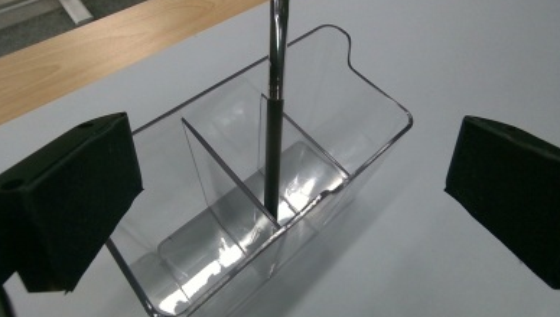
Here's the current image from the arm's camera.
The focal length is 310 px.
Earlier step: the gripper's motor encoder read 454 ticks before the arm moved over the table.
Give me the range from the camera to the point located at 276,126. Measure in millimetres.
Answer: 141mm
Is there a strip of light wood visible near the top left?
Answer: Yes, a strip of light wood is visible there.
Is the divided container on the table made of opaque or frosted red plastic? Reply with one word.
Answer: Neither
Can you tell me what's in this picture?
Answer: Two black gripper fingers are on either side of a clear, divided plastic container on a white surface, with a thin rod, shiny at the top and dark lower down, standing in the container.
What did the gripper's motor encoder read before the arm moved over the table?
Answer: It read 454 ticks.
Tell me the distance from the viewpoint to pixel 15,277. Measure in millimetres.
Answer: 173mm
